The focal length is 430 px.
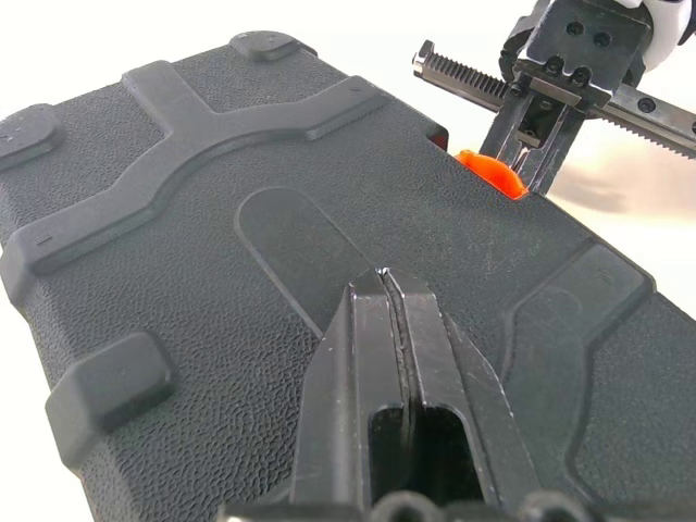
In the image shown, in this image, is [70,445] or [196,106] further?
[196,106]

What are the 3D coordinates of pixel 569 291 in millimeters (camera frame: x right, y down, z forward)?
(61, 8, 118)

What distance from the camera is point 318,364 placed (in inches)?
2.65

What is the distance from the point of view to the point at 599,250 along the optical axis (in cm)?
12.6

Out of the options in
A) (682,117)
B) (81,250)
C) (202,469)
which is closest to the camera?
(202,469)

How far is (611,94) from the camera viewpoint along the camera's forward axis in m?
0.143

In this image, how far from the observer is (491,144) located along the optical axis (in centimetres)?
16.9

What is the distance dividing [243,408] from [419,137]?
0.104m

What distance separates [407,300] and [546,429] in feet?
0.155

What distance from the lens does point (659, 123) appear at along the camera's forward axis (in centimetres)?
14.9

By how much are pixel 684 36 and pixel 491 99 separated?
6.9cm

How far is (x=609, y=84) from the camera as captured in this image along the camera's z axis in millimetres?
144

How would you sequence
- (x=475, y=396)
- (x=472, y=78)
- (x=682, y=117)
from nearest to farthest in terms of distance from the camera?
(x=475, y=396)
(x=682, y=117)
(x=472, y=78)

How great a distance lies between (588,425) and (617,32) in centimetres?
13.3

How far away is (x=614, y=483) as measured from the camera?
3.44 inches

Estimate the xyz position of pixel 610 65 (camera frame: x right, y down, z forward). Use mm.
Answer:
(90, -68, 145)

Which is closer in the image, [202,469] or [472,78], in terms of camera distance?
[202,469]

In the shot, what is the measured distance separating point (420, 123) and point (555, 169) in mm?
55

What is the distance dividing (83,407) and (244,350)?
0.036 metres

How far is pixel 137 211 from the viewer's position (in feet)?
0.412

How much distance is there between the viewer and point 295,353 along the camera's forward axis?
104 millimetres

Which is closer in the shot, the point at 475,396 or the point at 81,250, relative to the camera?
the point at 475,396

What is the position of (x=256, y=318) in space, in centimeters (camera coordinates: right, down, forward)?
(-2.3, 1.4, 10.8)
